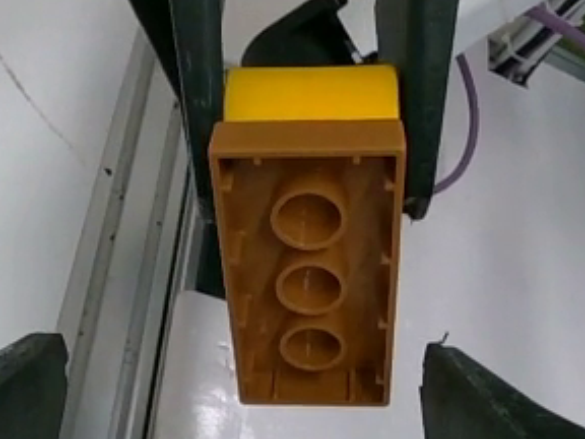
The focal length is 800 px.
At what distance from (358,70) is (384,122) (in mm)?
17

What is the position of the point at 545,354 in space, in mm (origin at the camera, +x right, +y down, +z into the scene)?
(197, 106, 622)

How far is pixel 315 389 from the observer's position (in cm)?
16.4

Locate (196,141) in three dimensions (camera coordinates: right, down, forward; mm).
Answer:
(-17, -14, 143)

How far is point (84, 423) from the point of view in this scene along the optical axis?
43.3 cm

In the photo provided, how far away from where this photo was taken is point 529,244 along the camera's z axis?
685 mm

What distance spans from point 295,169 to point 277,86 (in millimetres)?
18

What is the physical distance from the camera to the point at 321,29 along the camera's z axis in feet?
1.494

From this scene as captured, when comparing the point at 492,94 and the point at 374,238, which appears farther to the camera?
the point at 492,94

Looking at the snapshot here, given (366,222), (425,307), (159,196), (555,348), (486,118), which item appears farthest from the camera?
(486,118)

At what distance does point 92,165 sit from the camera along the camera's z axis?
0.521 metres

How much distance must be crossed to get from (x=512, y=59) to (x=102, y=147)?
1.484 feet

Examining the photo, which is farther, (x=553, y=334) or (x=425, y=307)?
(x=553, y=334)

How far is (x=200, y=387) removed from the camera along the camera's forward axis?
462 mm

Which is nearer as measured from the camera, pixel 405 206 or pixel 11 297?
pixel 405 206

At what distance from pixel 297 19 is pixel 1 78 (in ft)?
0.673

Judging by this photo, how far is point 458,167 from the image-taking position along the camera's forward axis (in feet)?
2.215

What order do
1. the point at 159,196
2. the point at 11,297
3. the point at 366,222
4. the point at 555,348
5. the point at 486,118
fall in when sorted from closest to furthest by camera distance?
1. the point at 366,222
2. the point at 11,297
3. the point at 159,196
4. the point at 555,348
5. the point at 486,118

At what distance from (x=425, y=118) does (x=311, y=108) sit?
21 mm

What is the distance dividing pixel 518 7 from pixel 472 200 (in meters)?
0.263

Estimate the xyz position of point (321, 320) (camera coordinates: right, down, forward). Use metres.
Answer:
(0.006, 0.019, 0.153)

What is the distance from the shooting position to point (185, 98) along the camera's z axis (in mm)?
142

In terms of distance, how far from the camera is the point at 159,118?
576 millimetres
